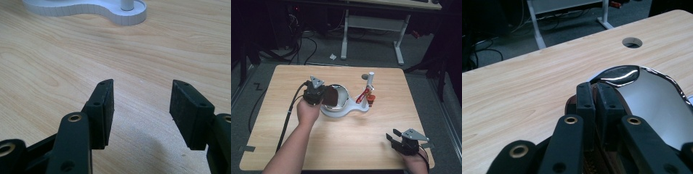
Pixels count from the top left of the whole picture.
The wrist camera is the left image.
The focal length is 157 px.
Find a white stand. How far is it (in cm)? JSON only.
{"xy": [121, 11], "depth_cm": 22.7}
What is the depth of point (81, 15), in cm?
25.1
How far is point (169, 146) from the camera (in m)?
0.120
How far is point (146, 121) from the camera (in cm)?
13.4
